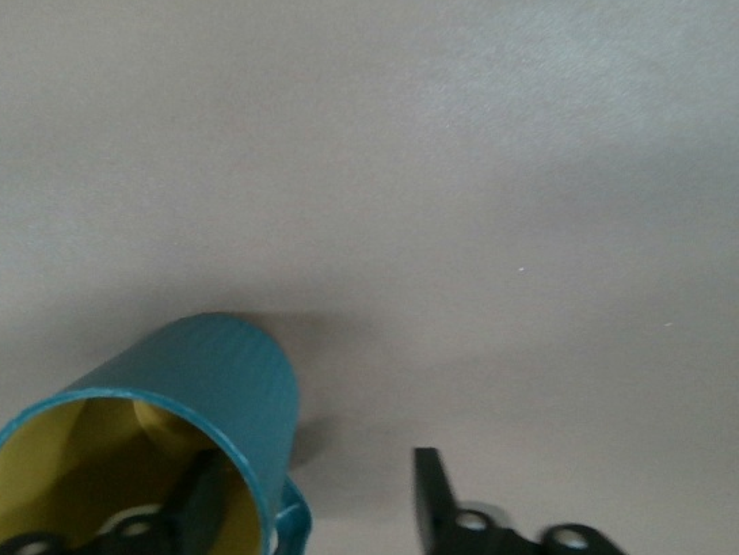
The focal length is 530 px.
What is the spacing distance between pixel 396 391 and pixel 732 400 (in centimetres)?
14.9

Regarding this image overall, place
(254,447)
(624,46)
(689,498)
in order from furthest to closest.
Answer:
(689,498), (624,46), (254,447)

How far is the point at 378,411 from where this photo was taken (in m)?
0.234

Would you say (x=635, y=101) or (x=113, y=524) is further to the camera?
(x=635, y=101)

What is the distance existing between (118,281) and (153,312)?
2.0 centimetres

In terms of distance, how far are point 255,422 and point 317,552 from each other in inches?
5.08

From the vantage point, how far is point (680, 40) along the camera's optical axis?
213 millimetres

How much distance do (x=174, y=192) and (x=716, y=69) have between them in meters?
0.227

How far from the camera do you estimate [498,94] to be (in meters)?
0.214

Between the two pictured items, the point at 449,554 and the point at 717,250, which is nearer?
the point at 449,554

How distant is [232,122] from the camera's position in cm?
21.4

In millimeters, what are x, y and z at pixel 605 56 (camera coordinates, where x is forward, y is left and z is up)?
(213, -95, 89)

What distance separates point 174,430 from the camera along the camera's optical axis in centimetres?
22.2

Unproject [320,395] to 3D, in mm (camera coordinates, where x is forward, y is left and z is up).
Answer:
(232, 22, -52)

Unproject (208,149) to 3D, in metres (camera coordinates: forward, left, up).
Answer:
(0.216, 0.067, 0.053)

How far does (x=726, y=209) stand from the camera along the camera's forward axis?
223 millimetres

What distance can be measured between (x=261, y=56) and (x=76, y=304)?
5.22 inches

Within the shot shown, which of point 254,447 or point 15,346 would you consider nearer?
point 254,447

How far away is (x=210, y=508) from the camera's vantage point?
143mm

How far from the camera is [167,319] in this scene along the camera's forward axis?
0.226 meters

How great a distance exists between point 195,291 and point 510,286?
0.135 m

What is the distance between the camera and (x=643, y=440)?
237 mm

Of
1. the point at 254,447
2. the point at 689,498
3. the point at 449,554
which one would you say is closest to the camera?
the point at 449,554
